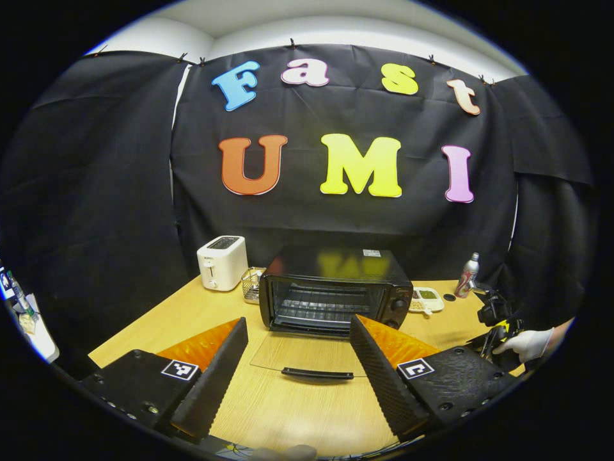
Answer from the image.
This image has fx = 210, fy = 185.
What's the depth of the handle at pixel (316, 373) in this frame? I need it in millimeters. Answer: 292 millimeters
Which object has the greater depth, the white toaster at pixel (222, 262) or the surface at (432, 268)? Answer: the surface at (432, 268)
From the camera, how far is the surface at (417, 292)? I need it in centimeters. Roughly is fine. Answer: 56 centimeters
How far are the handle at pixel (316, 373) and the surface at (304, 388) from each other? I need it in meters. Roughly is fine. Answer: 0.04 meters
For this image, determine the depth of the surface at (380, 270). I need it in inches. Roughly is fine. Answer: 16 inches
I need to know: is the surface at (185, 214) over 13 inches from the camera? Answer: yes
